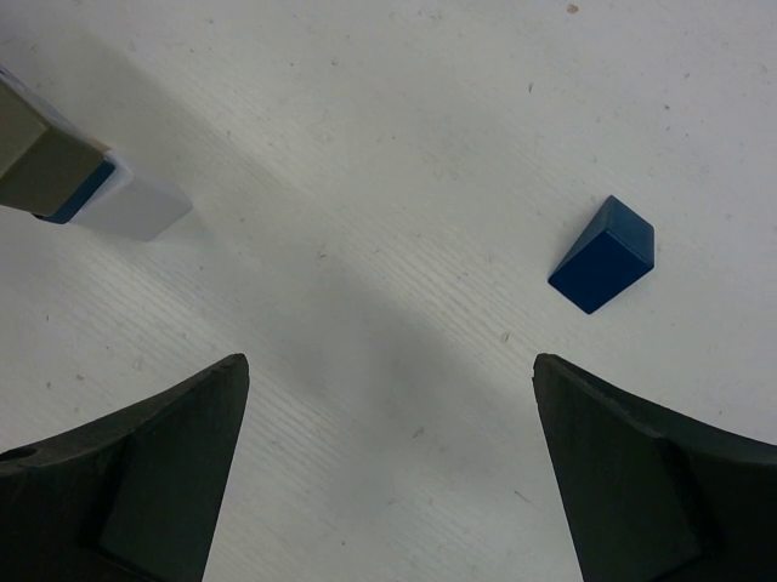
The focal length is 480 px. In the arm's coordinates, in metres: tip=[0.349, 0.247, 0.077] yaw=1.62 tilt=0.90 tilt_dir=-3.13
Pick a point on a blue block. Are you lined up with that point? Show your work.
Blue block: at (611, 255)
Where the gripper would land if lowered straight down: (387, 339)
Gap right in the picture ≈ 0.103 m
Gap up in the picture ≈ 0.040 m
Picture right, in the arm's axes = (cos(yaw), sin(yaw)) = (cos(1.62), sin(1.62)) = (-0.049, 0.999)
Picture up, in the arm's axes = (-sin(yaw), cos(yaw)) = (-0.999, -0.049)
Move = gap right × picture right + gap up × picture up = 0.103 × (-0.049, 0.999) + 0.040 × (-0.999, -0.049) = (-0.045, 0.101) m
Target = tip + move = (0.349, 0.247) + (-0.045, 0.101) = (0.304, 0.348) m
Length of the move = √((-0.045)² + 0.101²) = 0.111 m
Lined up (within 0.02 m)? 0.111 ≥ 0.02, so no
